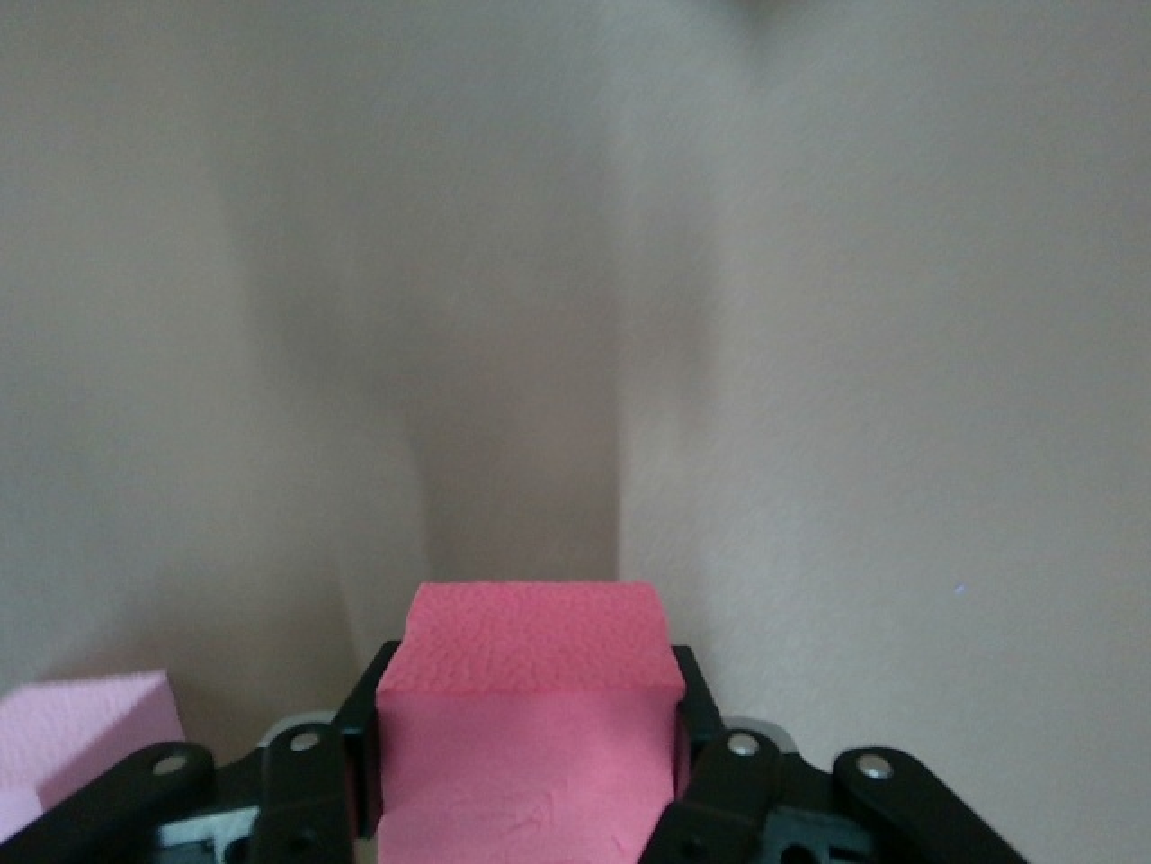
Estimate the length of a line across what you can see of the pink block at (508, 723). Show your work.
Real size ≈ 5.3 cm
Endpoints: (382, 723), (675, 723)
Size in the image = 675 - 382 = 293 px
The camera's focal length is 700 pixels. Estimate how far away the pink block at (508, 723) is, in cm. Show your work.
Depth = focal length * real size / size in the image = 700 * 5.3 / 293 = 12.7 cm
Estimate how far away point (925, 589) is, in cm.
22.8
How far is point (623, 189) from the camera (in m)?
0.208
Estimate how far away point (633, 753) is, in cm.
12.8
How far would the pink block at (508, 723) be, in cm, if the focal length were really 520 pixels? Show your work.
Depth = focal length * real size / size in the image = 520 * 5.3 / 293 = 9.4 cm
